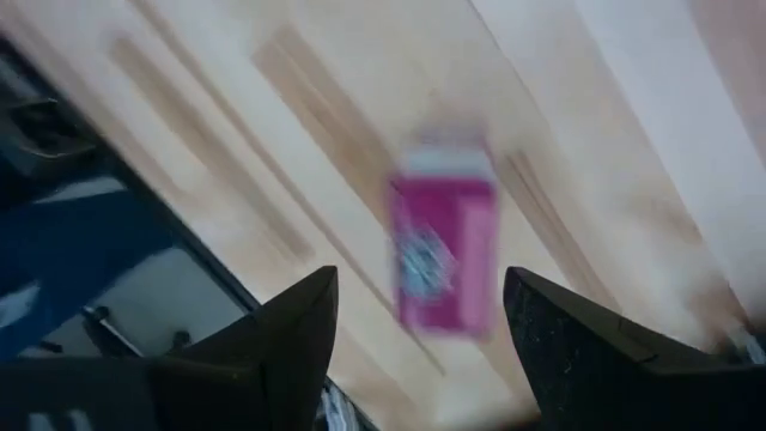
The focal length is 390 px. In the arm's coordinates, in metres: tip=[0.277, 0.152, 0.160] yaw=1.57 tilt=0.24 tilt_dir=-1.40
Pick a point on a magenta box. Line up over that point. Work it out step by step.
Magenta box: pixel (443, 205)
Going straight down, the gripper lands at: (442, 219)
Offset right in the picture ≈ 0.000 m
Offset up in the picture ≈ 0.006 m
Picture right, in the arm's axes = (cos(yaw), sin(yaw)) = (cos(1.57), sin(1.57)) = (0.001, 1.000)
Picture up, in the arm's axes = (-sin(yaw), cos(yaw)) = (-1.000, 0.001)
Move = offset right × picture right + offset up × picture up = 0.000 × (0.001, 1.000) + 0.006 × (-1.000, 0.001) = (-0.006, 0.000) m
Target = tip + move = (0.277, 0.152) + (-0.006, 0.000) = (0.271, 0.152) m
Distance to move = √((-0.006)² + 0.000²) = 0.006 m
Lined up to begin with (within 0.02 m)? 0.006 < 0.02, so yes
